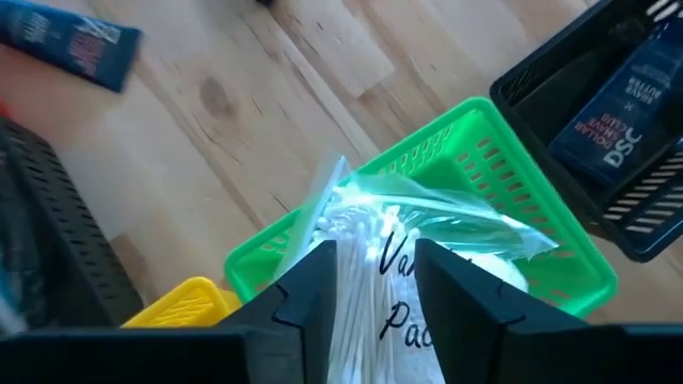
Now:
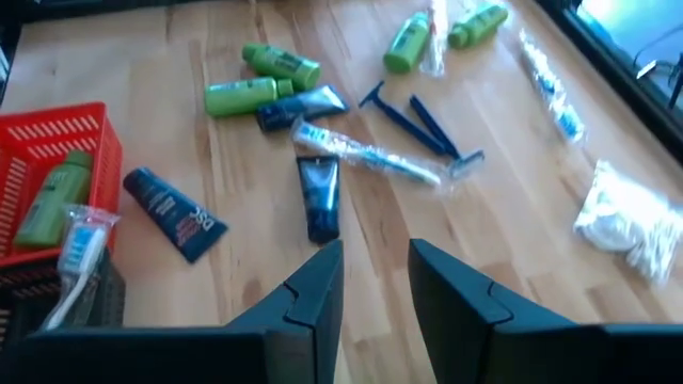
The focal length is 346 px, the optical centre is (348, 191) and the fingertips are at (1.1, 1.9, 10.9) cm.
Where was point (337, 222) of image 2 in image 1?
out of view
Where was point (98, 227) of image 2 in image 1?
out of view
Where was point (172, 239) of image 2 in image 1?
[72, 70]
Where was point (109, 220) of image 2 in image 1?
out of view
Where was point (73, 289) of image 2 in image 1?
out of view
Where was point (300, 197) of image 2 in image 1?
out of view
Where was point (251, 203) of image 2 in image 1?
out of view
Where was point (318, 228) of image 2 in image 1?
out of view
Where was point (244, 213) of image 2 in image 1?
[153, 5]
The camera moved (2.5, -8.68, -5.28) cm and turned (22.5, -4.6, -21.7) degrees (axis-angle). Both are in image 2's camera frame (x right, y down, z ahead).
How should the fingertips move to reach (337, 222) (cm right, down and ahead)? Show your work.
In image 1: out of view, so can't triangulate
Depth ≈ 31.7 cm
Right of the camera = (x − centre x) × depth / focal length = (337 − 348) × 31.7 / 346 = -1.0 cm
Down from the camera = (y − centre y) × depth / focal length = (222 − 191) × 31.7 / 346 = 2.8 cm
From the fingertips = (right, down, depth) − fingertips = (-1.0, 2.8, 31.7) − (1.1, 1.9, 10.9) = (-2.1, 0.9, 20.8) cm
Between the fingers? no
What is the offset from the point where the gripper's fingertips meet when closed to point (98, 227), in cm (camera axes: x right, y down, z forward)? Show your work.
In image 1: out of view, so can't triangulate
Depth ≈ 25.0 cm
Right of the camera ≈ -18.3 cm
Down from the camera ≈ 2.7 cm
From the fingertips = (right, down, depth) − fingertips = (-18.3, 2.7, 25.0) − (1.1, 1.9, 10.9) = (-19.4, 0.8, 14.1) cm
Between the fingers? no
